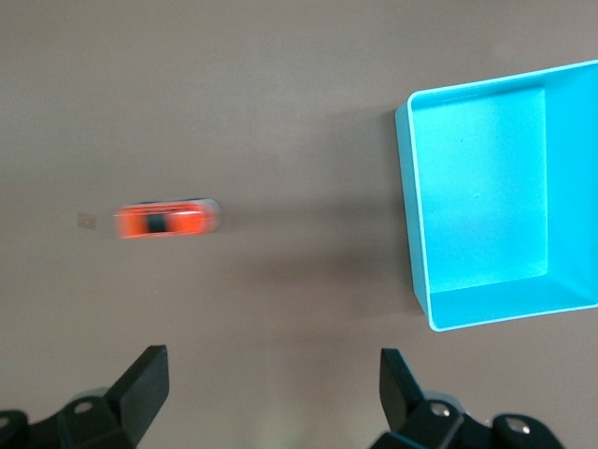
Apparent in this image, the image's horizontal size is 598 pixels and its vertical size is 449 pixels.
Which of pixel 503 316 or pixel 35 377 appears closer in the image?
pixel 503 316

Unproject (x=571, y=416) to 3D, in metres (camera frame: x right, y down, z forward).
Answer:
(0.475, 0.335, 0.631)

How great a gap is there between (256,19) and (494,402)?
73.0cm

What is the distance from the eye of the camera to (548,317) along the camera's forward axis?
23.41 inches

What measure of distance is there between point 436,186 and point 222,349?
17.03 inches

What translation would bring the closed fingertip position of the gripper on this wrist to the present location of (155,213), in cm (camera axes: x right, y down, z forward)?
(-18.6, -7.6, 32.4)

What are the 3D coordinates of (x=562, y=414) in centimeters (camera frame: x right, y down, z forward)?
(45.8, 33.2, 63.0)

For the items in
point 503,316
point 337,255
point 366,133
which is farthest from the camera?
point 337,255

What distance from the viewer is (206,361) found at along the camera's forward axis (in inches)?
23.87

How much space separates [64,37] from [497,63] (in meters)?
0.618

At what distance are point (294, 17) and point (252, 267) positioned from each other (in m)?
0.370

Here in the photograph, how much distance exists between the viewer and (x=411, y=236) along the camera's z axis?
1.713 ft

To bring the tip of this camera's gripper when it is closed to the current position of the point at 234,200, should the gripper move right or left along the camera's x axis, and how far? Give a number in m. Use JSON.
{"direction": "left", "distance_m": 0.090}

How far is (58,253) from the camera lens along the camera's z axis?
1.863ft

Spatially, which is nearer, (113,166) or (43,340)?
(113,166)

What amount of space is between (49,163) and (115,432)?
574 mm

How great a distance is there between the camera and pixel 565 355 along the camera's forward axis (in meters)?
0.608

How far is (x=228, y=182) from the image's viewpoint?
54.8 centimetres

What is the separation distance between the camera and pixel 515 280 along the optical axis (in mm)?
577

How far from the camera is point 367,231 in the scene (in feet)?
1.849

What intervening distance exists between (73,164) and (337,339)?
1.626ft

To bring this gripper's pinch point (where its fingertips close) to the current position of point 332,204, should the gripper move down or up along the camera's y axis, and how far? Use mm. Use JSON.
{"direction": "up", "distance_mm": 93}

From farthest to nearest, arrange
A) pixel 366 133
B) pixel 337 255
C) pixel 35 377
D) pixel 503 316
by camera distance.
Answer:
1. pixel 35 377
2. pixel 337 255
3. pixel 366 133
4. pixel 503 316

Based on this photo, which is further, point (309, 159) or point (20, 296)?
point (20, 296)

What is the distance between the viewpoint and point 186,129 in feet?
1.743

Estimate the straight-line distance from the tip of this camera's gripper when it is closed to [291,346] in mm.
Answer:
460

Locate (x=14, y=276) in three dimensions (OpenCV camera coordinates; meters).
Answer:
(-0.460, 0.081, 0.575)
